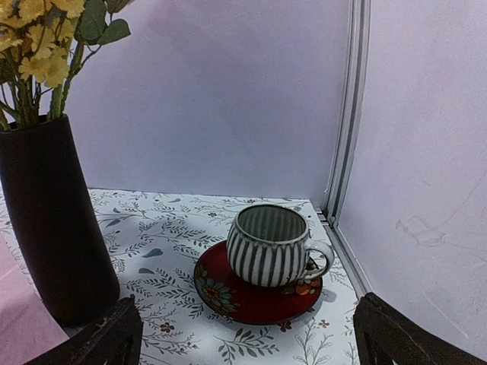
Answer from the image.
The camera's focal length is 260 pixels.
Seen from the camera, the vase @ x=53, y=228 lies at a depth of 175 mm.
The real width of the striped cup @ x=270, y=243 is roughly 114 mm.
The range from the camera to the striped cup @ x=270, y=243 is 259 mm.
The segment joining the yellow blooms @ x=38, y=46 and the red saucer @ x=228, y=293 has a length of 298 mm.
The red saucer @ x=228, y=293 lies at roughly 286 mm from the camera.
